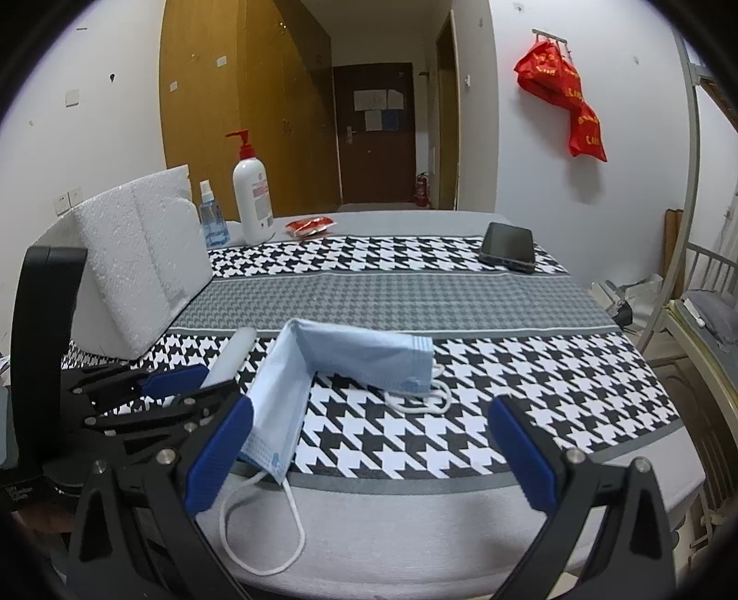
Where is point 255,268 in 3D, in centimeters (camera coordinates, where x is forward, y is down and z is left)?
(36.3, -6.3, 15.7)

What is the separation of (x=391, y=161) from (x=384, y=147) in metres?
0.229

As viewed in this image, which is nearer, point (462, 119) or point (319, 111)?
point (462, 119)

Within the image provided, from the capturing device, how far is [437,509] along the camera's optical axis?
11.4 centimetres

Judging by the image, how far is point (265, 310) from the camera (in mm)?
274

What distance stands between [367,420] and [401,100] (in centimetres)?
398.6

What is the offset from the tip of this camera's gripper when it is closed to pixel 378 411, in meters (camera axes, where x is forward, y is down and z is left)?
(0.041, 0.024, -0.005)

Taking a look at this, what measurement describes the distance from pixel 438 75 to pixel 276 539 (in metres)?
3.083

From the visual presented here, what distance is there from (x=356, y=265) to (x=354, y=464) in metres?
0.253

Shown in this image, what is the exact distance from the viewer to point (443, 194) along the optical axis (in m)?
2.615

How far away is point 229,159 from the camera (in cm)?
124.5

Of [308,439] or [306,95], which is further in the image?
[306,95]

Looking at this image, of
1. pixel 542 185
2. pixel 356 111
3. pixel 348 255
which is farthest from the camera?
pixel 356 111

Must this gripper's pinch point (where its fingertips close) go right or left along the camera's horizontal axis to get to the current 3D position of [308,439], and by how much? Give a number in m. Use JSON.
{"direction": "left", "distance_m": 0.037}

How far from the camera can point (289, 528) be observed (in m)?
0.108

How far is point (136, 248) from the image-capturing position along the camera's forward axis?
0.200m

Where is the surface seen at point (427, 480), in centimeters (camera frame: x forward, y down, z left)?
(12.9, 8.8, -3.1)

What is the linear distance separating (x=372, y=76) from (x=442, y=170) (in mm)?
1839

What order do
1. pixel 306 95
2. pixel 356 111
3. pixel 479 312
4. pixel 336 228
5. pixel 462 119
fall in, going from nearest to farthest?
pixel 479 312 → pixel 336 228 → pixel 462 119 → pixel 306 95 → pixel 356 111

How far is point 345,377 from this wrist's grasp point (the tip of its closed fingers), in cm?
6.9

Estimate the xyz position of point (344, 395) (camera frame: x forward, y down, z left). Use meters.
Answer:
(0.182, 0.054, 0.016)

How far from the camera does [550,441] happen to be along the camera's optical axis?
70mm

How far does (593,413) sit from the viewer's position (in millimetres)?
143

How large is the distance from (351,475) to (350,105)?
4.057 m

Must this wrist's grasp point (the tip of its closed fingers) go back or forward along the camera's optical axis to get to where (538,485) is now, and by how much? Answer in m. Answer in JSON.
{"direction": "back", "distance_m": 0.068}

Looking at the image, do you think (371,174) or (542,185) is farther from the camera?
(371,174)

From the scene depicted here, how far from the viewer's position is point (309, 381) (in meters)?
0.186
